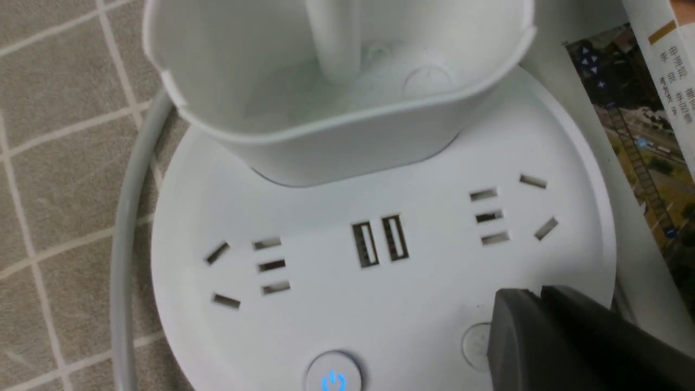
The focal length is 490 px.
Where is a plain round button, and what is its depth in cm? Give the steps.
Location: (474, 343)
Edge pixels: (474, 368), (476, 323)
Span in the image = √((476 - 474)² + (368 - 323)²) = 45 px
Physical span ≈ 1.1 cm
Depth = focal length × physical span / span in the image = 490 × 1.1 / 45 = 12.0 cm
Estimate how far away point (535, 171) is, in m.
0.135
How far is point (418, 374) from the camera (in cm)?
12.8
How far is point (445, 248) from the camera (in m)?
0.132
